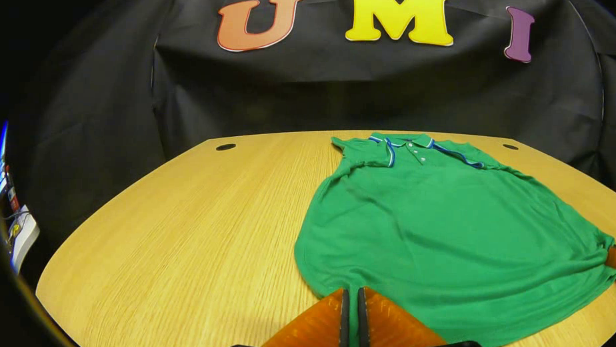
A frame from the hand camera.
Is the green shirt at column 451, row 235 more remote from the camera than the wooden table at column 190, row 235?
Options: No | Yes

No

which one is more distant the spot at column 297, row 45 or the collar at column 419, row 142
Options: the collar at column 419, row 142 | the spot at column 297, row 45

the spot at column 297, row 45

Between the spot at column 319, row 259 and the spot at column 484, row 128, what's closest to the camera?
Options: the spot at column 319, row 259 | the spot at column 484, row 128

the spot at column 319, row 259

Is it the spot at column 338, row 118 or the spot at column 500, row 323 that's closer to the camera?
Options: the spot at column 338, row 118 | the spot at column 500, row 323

the spot at column 500, row 323

